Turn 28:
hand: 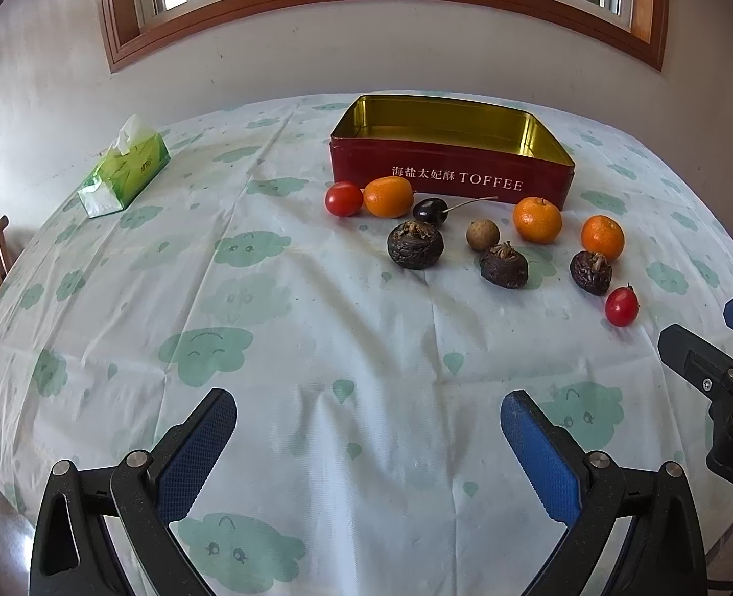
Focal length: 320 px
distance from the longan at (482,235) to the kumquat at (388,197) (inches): 3
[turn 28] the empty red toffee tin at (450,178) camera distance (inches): 10
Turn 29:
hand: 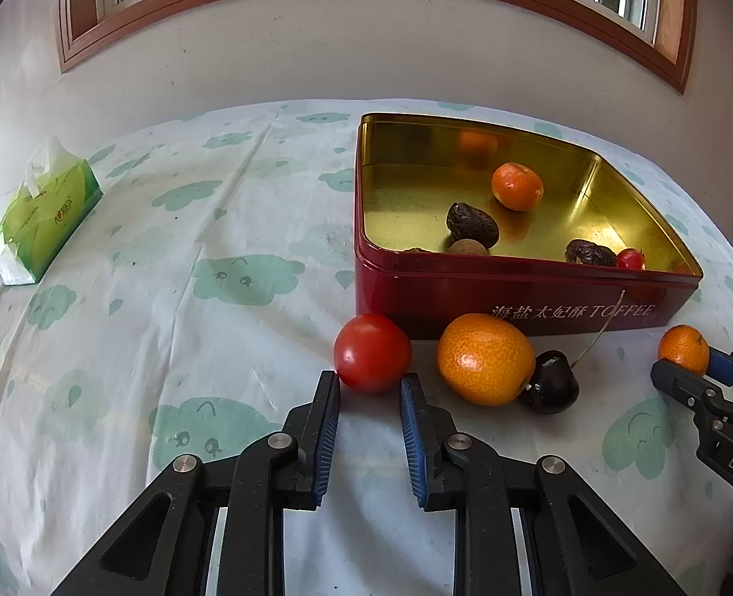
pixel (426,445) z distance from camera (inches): 3
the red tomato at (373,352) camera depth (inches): 4
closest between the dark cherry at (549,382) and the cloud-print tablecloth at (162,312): dark cherry
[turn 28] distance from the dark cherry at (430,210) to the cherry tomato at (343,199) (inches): 3
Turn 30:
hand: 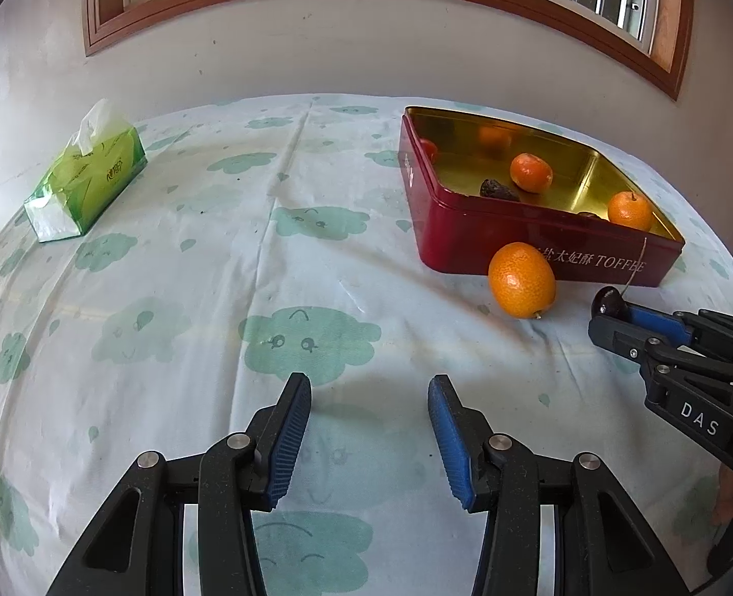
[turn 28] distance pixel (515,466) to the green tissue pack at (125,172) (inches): 20
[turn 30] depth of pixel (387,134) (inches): 13
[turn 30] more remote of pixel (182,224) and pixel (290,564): pixel (182,224)
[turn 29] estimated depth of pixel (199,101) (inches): 19
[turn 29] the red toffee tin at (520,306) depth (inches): 5
